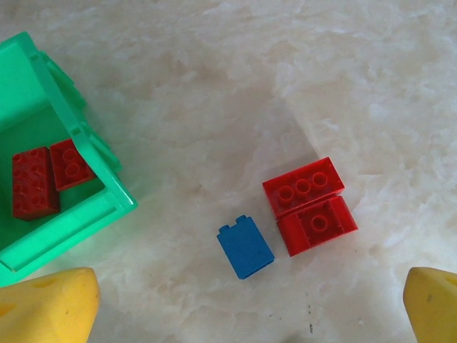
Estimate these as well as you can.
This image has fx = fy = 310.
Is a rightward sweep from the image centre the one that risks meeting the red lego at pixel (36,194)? no
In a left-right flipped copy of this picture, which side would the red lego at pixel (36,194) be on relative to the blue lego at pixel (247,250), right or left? right
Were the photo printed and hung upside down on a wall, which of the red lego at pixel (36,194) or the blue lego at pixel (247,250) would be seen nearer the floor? the red lego
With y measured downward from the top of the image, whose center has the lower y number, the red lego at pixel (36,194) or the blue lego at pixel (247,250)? the red lego
